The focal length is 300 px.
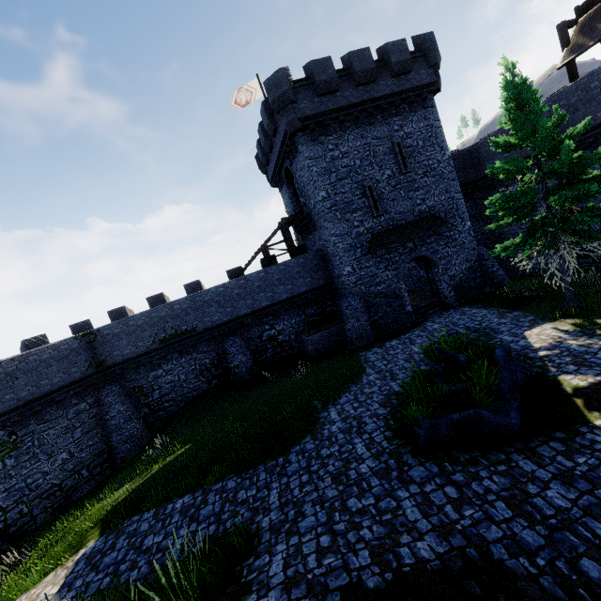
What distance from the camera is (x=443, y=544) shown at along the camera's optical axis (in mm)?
5219

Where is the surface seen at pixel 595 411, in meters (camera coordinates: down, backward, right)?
(2.74, -7.39, 7.26)

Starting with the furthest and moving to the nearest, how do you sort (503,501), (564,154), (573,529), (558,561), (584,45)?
(584,45), (564,154), (503,501), (573,529), (558,561)

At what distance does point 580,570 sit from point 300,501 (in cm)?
531

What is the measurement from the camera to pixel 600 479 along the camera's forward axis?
5.78m

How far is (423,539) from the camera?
537 cm

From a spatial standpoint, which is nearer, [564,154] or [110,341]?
[564,154]

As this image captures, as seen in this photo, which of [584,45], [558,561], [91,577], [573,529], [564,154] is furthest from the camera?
[584,45]

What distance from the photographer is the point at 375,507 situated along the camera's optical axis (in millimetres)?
6398

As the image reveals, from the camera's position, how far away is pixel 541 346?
1125 cm

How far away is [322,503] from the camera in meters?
7.09

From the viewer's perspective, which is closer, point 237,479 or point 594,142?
point 237,479

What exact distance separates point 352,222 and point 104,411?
19.8 m

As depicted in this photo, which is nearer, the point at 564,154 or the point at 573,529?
the point at 573,529

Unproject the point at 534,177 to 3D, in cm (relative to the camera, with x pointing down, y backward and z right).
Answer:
(-522, -1270, 990)

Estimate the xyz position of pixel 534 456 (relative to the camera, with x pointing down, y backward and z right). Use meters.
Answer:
(3.47, -6.66, 5.20)

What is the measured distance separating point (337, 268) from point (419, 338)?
694cm

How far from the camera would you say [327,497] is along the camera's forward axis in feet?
23.9

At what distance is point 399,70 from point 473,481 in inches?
861

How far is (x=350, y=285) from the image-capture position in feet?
63.8

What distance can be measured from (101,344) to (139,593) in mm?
15899

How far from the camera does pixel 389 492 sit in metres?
6.73

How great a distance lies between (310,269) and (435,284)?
8.98 metres
